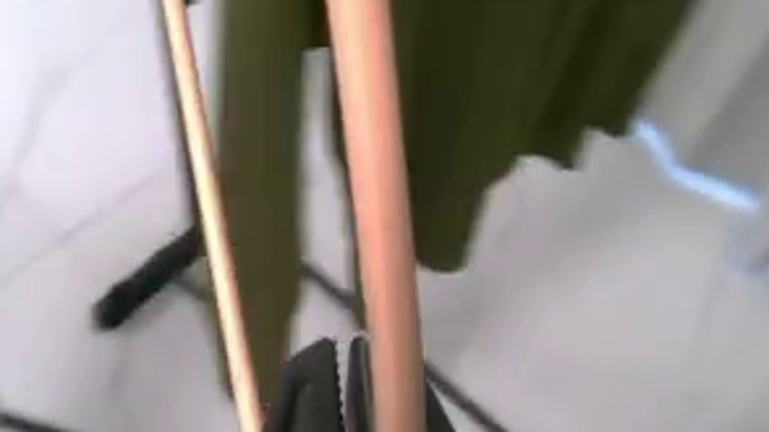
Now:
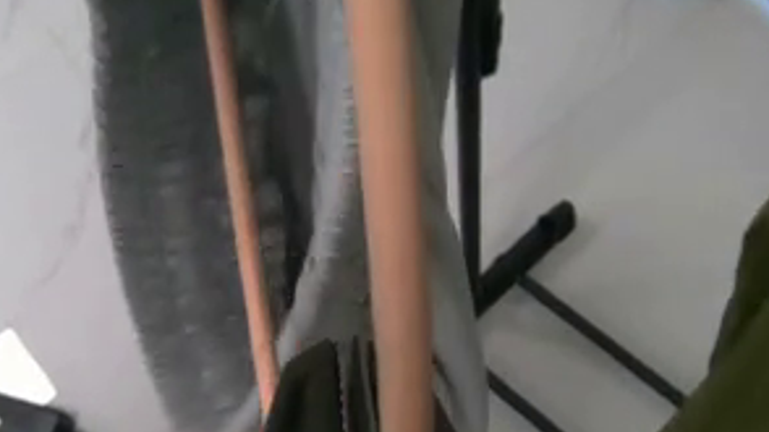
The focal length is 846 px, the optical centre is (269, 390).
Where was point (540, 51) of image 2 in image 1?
hidden
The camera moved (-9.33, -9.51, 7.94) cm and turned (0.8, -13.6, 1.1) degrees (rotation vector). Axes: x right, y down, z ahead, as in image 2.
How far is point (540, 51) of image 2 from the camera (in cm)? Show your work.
In image 1: hidden, so can't triangulate
Depth: about 139.2 cm
